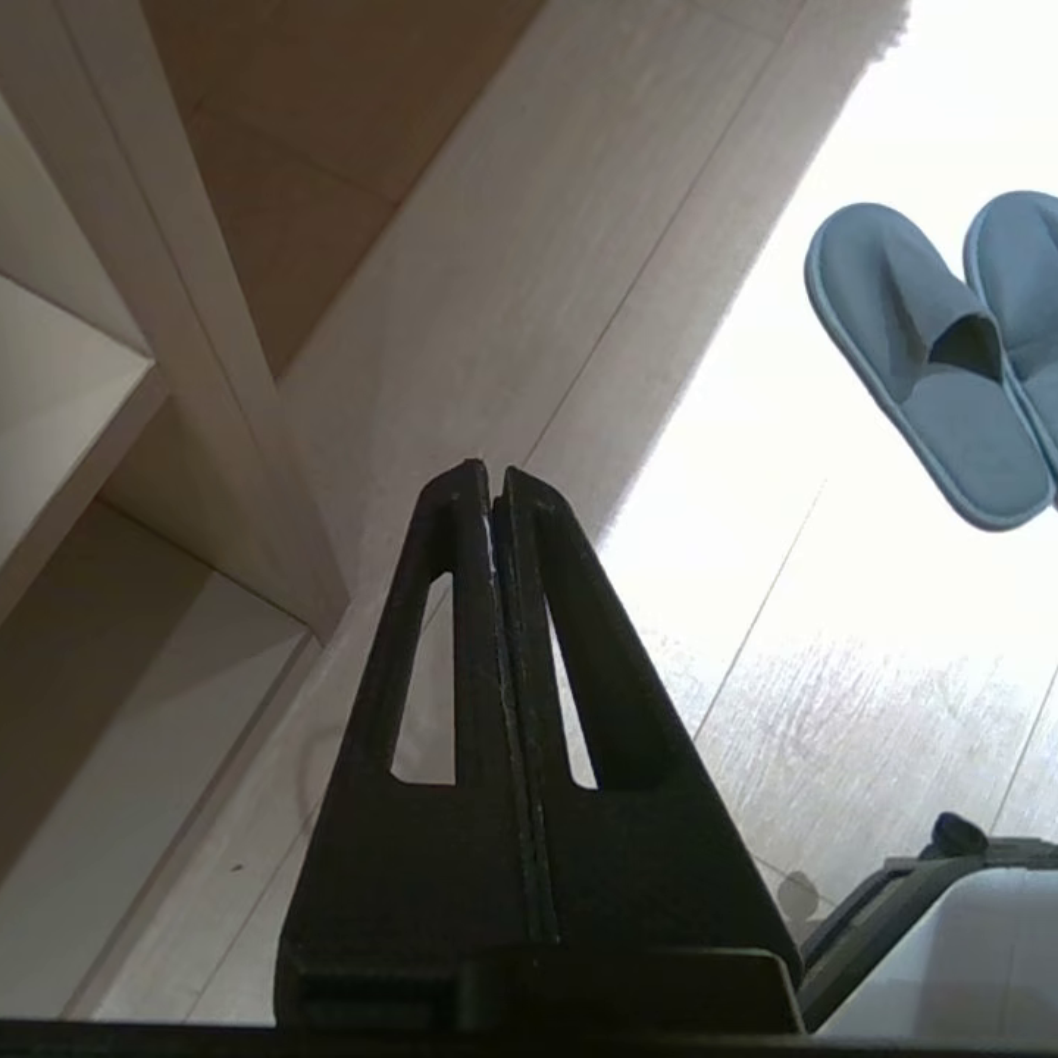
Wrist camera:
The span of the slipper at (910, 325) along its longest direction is 27.1 centimetres.
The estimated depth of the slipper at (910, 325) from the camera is 68.4 centimetres.
